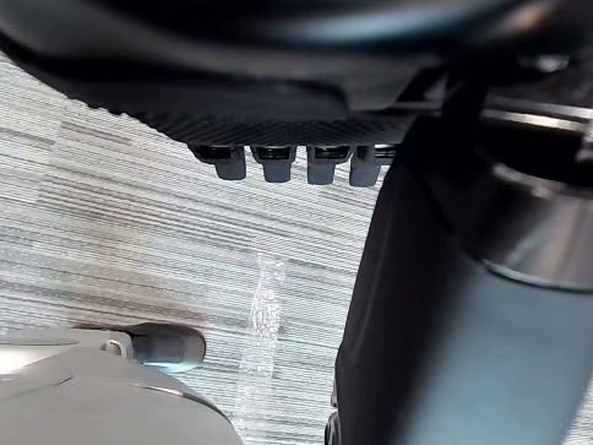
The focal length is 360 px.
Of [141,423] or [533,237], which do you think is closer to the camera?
[533,237]

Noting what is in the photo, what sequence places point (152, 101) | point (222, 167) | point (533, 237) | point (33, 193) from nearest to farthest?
point (533, 237), point (152, 101), point (222, 167), point (33, 193)

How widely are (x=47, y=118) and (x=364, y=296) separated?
57.6 centimetres

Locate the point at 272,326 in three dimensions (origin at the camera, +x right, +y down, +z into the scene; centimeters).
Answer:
(-3.8, 15.8, 56.0)

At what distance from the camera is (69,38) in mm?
53

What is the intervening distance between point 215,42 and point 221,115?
0.016 meters

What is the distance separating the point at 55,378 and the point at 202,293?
0.356 metres

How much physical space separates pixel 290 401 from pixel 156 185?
381 millimetres

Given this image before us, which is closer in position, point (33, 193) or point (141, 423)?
point (141, 423)

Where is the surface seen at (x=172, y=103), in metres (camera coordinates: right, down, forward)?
(-0.021, -0.020, 0.061)

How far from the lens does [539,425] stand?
0.047 metres

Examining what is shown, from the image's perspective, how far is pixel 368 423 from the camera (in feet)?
0.191

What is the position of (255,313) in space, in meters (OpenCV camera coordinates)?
(-0.063, 0.136, 0.554)

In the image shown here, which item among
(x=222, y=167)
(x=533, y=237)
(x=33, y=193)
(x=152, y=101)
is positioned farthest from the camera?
(x=33, y=193)

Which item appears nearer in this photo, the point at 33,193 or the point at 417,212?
the point at 417,212

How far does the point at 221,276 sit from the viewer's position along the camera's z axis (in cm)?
54.2

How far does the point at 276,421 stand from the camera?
0.553 metres

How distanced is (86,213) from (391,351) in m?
0.538

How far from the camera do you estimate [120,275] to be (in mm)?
506

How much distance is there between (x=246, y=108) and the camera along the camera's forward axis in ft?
0.199

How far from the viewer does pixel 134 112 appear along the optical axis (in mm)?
67

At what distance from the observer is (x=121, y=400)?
16.6 cm

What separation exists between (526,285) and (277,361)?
557 mm
